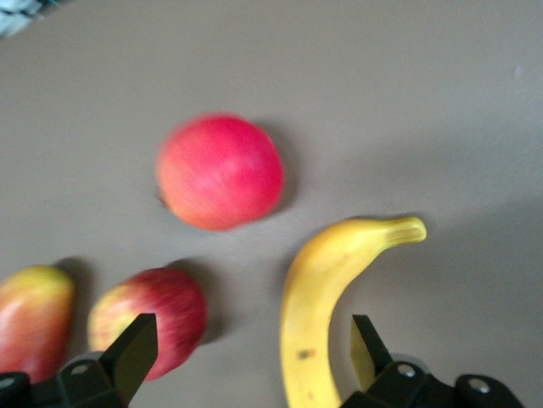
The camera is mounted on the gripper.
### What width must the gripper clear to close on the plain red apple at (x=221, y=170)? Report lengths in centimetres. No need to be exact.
7

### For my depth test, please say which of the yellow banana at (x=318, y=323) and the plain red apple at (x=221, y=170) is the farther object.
yellow banana

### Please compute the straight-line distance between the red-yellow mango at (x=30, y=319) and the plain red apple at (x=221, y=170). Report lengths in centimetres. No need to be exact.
20

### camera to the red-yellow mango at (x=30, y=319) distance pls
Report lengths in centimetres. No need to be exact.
24

